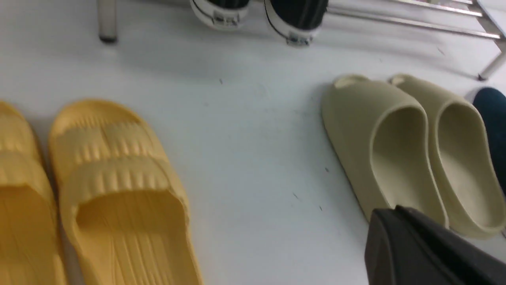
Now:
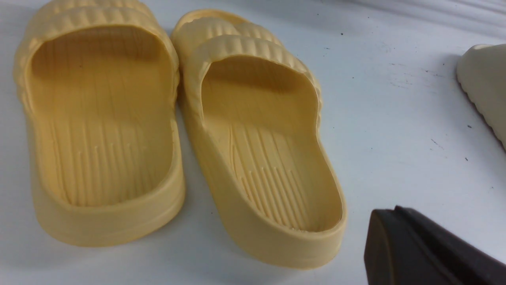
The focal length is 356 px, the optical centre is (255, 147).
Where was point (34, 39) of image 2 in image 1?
out of view
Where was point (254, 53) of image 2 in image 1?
[116, 187]
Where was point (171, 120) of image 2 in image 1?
[54, 255]
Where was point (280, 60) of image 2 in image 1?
[141, 185]
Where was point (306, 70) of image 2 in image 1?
[168, 184]
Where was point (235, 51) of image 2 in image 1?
[97, 191]
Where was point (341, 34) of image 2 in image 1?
[221, 84]
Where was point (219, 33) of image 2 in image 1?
[86, 156]
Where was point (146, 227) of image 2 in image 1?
out of view
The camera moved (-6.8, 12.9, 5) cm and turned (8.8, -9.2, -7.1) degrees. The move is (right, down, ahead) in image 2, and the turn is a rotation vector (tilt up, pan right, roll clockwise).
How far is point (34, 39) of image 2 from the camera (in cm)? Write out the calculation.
Match in image 1: out of view, so can't triangulate
Depth ~ 20.7 cm
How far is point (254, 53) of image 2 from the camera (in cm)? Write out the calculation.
Match in image 1: (116, 187)
Lens distortion: small
With the camera's turn undone = (116, 187) rotated by (-8.8, 9.2, 7.1) degrees = (169, 226)
Disparity in y = 226 - 53 = 173 px
Pixels from centre = 226 - 147 = 79 px
Depth = (focal length * move down - pixels from centre * move ahead) / disparity = (356 * 12.9 - 79 * 5) / 173 = (4592.4 - 395) / 173 = 4197.4 / 173 = 24.3 cm
